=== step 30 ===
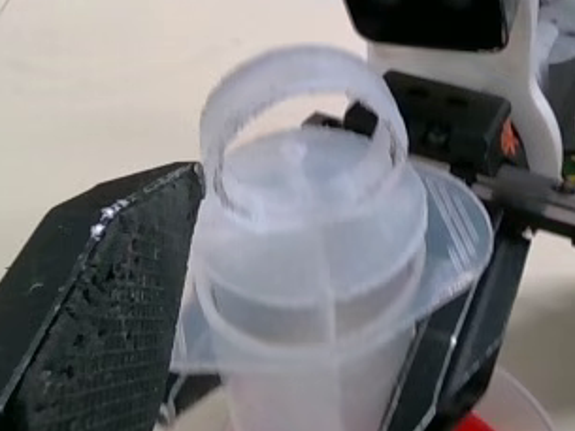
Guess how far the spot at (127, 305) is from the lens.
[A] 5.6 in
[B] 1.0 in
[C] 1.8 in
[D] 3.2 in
[D] 3.2 in
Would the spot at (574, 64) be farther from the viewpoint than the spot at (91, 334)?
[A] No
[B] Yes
[B] Yes
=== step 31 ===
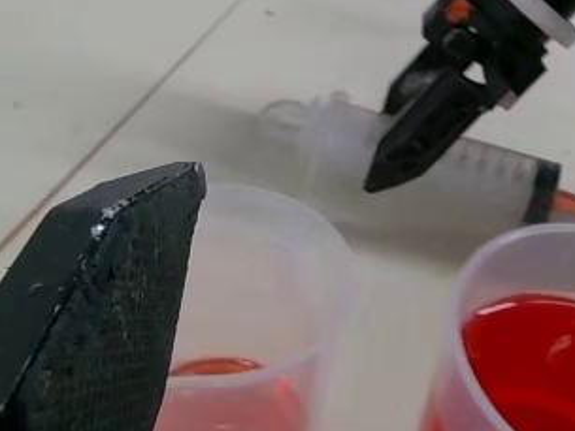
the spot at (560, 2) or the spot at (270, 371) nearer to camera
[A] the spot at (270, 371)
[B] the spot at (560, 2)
[A] the spot at (270, 371)
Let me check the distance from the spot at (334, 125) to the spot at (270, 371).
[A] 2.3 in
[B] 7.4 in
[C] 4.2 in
[B] 7.4 in
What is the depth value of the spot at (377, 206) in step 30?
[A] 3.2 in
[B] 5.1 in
[B] 5.1 in
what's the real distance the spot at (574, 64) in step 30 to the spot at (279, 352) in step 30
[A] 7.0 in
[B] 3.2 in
[A] 7.0 in
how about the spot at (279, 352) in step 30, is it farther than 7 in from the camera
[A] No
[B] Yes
[A] No
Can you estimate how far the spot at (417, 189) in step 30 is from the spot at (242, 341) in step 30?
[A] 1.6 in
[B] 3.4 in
[A] 1.6 in
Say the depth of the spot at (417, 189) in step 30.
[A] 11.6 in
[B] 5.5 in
[B] 5.5 in
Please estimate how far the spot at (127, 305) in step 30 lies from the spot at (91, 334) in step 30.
0.3 in
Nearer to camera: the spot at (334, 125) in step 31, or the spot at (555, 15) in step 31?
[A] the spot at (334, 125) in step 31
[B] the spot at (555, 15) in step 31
[B] the spot at (555, 15) in step 31
